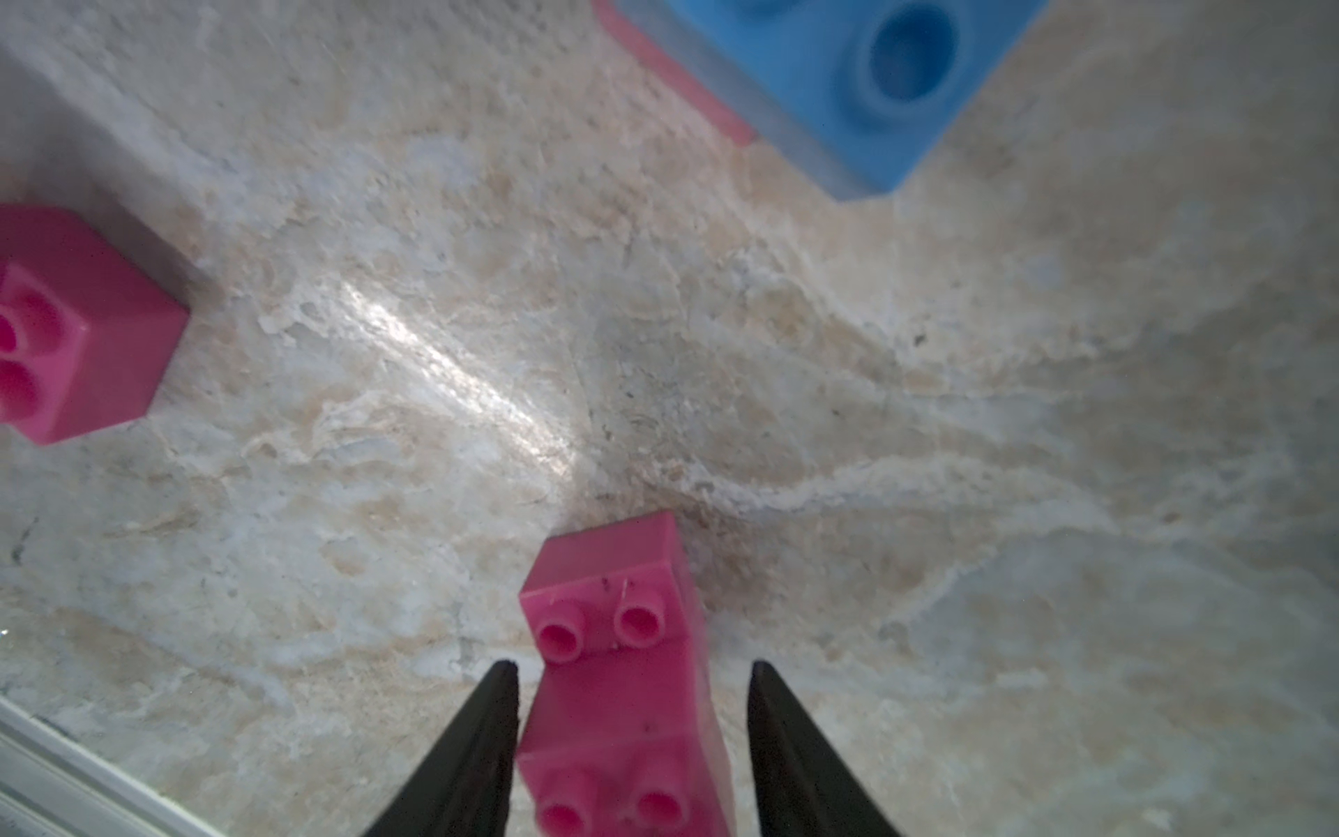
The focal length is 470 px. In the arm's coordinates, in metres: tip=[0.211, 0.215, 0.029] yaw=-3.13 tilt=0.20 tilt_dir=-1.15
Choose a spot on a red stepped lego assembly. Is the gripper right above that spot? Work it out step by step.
Red stepped lego assembly: pixel (91, 323)
Spot straight below the gripper: (643, 687)
Gap right in the image ~ -0.102 m
Gap up in the image ~ 0.066 m
Image right, in the arm's axes = (cos(yaw), sin(yaw)) = (cos(-3.13), sin(-3.13)) = (-1.000, -0.012)
Image up, in the arm's axes = (-sin(yaw), cos(yaw)) = (0.012, -1.000)
Move = gap right * image right + gap up * image up = -0.102 * (-1.000, -0.012) + 0.066 * (0.012, -1.000) = (0.103, -0.065) m
Target = tip + move = (0.211, 0.215) + (0.103, -0.065) = (0.314, 0.150) m
Distance to move = sqrt(0.103**2 + (-0.065)**2) = 0.122 m
Lined up (within 0.02 m)? 0.122 >= 0.02, so no
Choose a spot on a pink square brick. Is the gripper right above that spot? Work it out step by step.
Pink square brick: pixel (621, 751)
Spot straight below the gripper: (643, 687)
Gap right in the image ~ -0.002 m
Gap up in the image ~ 0.005 m (as if seen from straight overhead; perspective puts the point's pixel below the landing spot)
Image right, in the arm's axes = (cos(yaw), sin(yaw)) = (cos(-3.13), sin(-3.13)) = (-1.000, -0.012)
Image up, in the arm's axes = (-sin(yaw), cos(yaw)) = (0.012, -1.000)
Move = gap right * image right + gap up * image up = -0.002 * (-1.000, -0.012) + 0.005 * (0.012, -1.000) = (0.002, -0.005) m
Target = tip + move = (0.211, 0.215) + (0.002, -0.005) = (0.213, 0.210) m
Distance to move = sqrt(0.002**2 + (-0.005)**2) = 0.005 m
Lined up (within 0.02 m)? 0.005 < 0.02, so yes
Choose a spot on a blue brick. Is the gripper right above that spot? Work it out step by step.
Blue brick: pixel (848, 79)
Spot straight below the gripper: (643, 687)
Gap right in the image ~ 0.022 m
Gap up in the image ~ 0.093 m
Image right, in the arm's axes = (cos(yaw), sin(yaw)) = (cos(-3.13), sin(-3.13)) = (-1.000, -0.012)
Image up, in the arm's axes = (-sin(yaw), cos(yaw)) = (0.012, -1.000)
Move = gap right * image right + gap up * image up = 0.022 * (-1.000, -0.012) + 0.093 * (0.012, -1.000) = (-0.021, -0.093) m
Target = tip + move = (0.211, 0.215) + (-0.021, -0.093) = (0.190, 0.122) m
Distance to move = sqrt((-0.021)**2 + (-0.093)**2) = 0.095 m
Lined up (within 0.02 m)? 0.095 >= 0.02, so no
